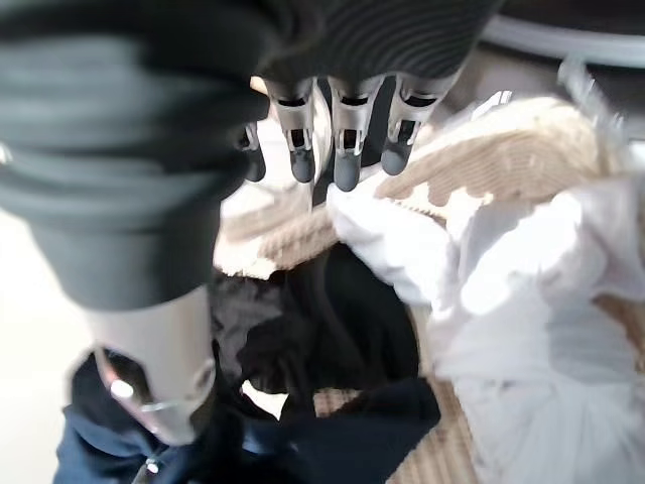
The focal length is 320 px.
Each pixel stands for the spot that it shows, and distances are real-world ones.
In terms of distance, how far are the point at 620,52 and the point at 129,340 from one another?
0.411 m

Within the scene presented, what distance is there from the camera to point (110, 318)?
0.222 feet

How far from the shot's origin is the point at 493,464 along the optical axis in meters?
0.211

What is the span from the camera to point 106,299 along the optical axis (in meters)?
0.064

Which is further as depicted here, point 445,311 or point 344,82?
point 445,311

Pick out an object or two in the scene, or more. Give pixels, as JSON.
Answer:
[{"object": "white cloth", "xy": [523, 291]}]

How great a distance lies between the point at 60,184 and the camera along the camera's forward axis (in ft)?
0.168

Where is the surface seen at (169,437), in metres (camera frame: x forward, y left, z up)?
(0.094, 0.040, -0.053)

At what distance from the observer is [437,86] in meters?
0.096

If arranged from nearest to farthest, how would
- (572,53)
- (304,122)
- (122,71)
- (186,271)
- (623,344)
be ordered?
(122,71), (186,271), (304,122), (623,344), (572,53)

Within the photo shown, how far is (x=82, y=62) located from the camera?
0.041 meters

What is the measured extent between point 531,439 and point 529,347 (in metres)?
0.057

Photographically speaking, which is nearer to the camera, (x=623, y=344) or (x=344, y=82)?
(x=344, y=82)

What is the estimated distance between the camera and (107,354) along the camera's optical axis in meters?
0.076

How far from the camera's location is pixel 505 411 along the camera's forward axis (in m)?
0.211

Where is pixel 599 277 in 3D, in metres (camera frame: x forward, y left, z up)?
(0.202, -0.186, -0.013)

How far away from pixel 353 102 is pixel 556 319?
198 mm
